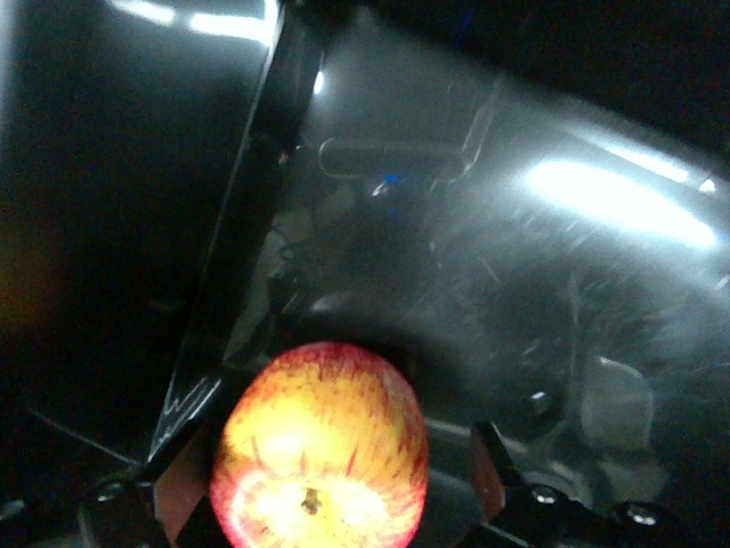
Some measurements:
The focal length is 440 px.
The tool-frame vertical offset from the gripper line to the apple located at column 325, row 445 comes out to 1.6 centimetres up.
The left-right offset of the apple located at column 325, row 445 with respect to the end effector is 0.2 centimetres to the left.
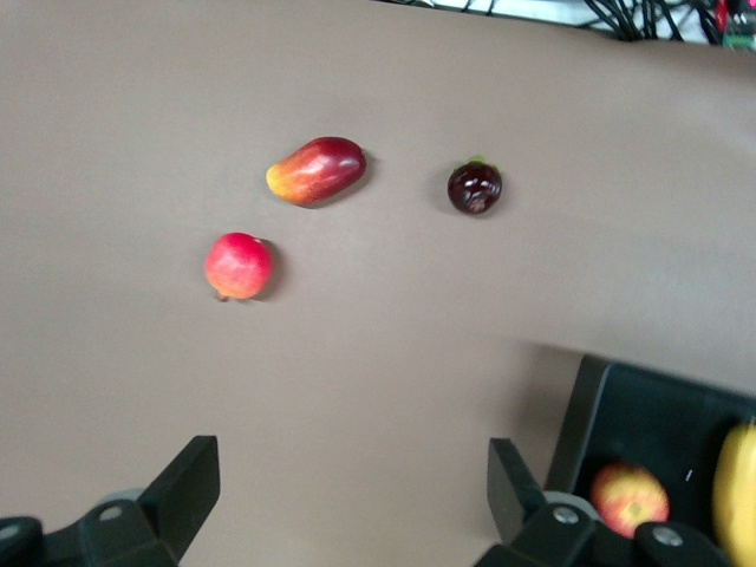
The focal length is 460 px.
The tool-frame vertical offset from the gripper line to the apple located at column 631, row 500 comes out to 18.8 centimetres down.
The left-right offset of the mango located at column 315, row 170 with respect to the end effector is 6.6 centimetres to the left.
